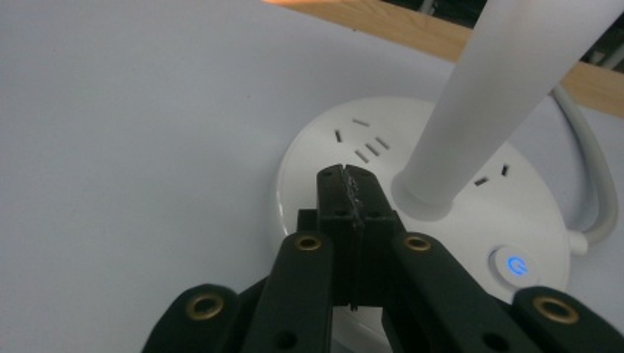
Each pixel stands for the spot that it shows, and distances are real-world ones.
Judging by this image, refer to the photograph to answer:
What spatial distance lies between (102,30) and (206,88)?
0.315 ft

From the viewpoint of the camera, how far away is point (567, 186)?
17.4 cm

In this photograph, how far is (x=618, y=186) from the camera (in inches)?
6.96

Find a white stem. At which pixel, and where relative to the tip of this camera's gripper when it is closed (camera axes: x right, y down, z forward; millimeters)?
(499, 88), offset (35, -27, -39)

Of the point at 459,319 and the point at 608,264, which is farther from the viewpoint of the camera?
the point at 608,264

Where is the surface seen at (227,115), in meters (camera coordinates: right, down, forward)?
(-0.048, -0.035, 0.183)

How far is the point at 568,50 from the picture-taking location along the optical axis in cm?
6.3

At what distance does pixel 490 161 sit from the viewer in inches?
5.47

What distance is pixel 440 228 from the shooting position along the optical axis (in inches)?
4.67

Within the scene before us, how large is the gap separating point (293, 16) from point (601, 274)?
9.66 inches

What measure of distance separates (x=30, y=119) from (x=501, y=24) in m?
0.215

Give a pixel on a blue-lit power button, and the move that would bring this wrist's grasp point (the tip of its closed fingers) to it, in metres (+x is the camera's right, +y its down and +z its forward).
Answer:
(512,265), offset (0.062, 0.025, 0.000)

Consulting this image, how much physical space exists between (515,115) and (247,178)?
0.382ft

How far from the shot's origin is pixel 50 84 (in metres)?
0.185

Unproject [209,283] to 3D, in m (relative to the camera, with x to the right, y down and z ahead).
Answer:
(-0.041, 0.044, 0.130)

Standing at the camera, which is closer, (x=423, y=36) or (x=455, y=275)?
(x=455, y=275)

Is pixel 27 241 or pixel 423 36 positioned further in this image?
pixel 423 36

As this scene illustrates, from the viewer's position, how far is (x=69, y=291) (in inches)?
4.86

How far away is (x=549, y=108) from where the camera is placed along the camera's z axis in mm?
210
